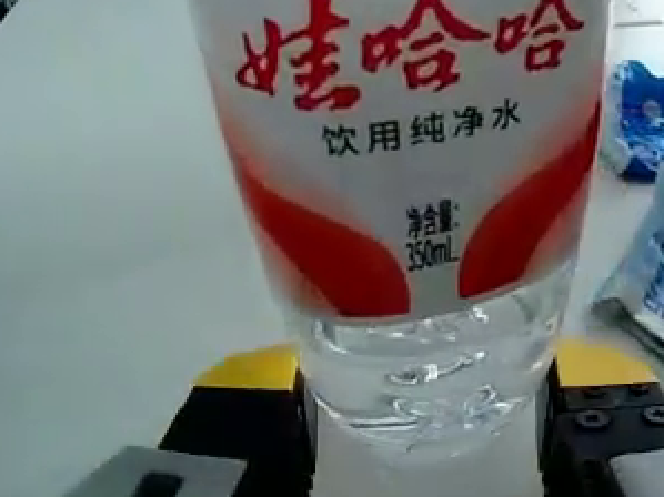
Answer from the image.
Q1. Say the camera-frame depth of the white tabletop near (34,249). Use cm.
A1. 19.8

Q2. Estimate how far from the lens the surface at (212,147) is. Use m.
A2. 0.245

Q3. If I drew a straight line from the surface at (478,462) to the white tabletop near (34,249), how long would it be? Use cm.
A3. 20.9

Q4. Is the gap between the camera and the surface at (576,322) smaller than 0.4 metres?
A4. Yes.

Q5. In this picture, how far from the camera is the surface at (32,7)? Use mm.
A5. 427

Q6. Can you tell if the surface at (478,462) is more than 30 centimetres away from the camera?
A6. No.

